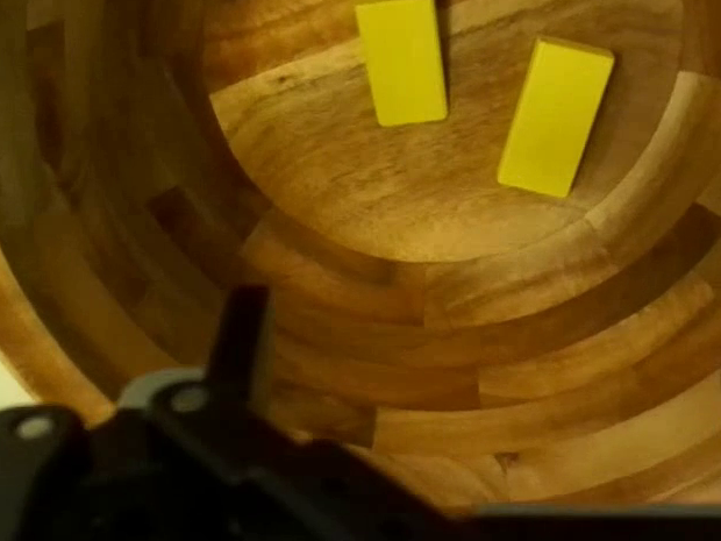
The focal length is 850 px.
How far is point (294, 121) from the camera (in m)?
0.36
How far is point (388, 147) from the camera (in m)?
0.36
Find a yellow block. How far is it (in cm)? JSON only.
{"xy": [571, 65], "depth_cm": 32.4}
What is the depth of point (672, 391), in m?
0.30
